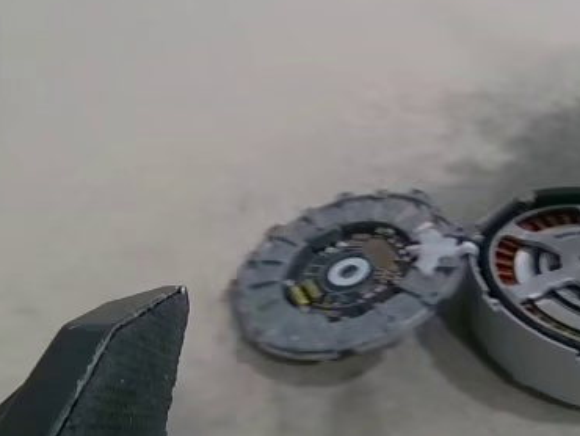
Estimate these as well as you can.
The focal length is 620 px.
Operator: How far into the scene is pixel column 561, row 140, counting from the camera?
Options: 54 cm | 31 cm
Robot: 31 cm
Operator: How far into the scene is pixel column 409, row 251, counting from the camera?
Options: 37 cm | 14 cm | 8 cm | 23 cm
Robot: 23 cm
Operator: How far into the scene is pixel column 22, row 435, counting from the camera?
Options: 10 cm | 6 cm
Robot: 6 cm
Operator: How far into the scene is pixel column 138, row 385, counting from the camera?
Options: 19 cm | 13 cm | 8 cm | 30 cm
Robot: 8 cm
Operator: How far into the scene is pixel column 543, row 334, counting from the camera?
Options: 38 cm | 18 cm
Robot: 18 cm
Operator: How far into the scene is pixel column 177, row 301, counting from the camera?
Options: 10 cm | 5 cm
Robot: 10 cm
